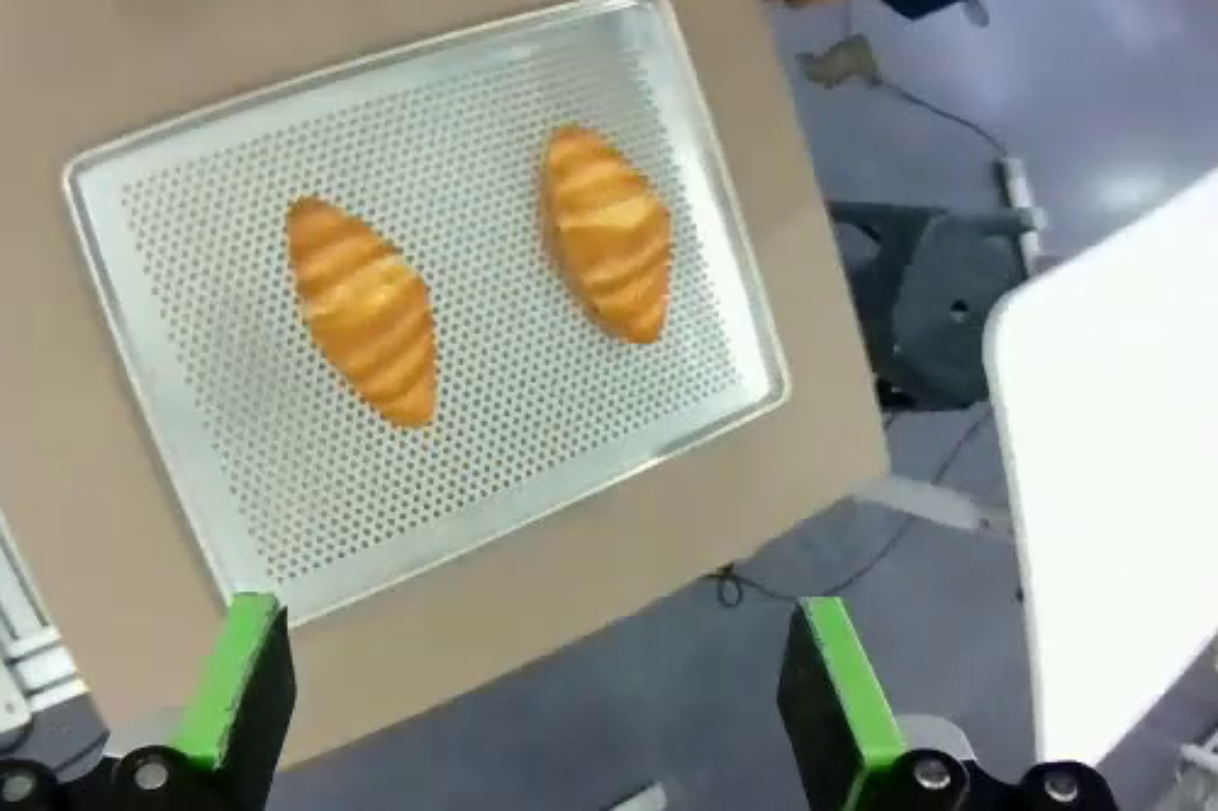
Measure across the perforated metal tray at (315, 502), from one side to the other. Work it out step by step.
True size ≈ 30.8 cm
Opposite edges: (354, 64), (515, 527)
Size in pixels = sqrt((515 - 354)^2 + (527 - 64)^2) = 490 px
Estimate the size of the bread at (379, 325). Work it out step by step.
True size ≈ 13.0 cm
Opposite edges: (287, 220), (435, 388)
Size in pixels = sqrt((435 - 287)^2 + (388 - 220)^2) = 224 px
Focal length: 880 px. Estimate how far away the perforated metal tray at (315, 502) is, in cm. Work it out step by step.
Depth = focal length * true size / size in pixels = 880 * 30.8 / 490 = 55.3 cm
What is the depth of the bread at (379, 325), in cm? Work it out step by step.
Depth = focal length * true size / size in pixels = 880 * 13.0 / 224 = 51.1 cm
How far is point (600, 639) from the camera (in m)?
1.542
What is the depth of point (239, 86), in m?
0.491
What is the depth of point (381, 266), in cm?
48.5
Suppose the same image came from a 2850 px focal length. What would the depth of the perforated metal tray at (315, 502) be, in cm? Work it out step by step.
Depth = focal length * true size / size in pixels = 2850 * 30.8 / 490 = 179.1 cm
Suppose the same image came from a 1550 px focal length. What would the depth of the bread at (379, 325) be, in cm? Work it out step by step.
Depth = focal length * true size / size in pixels = 1550 * 13.0 / 224 = 90.0 cm
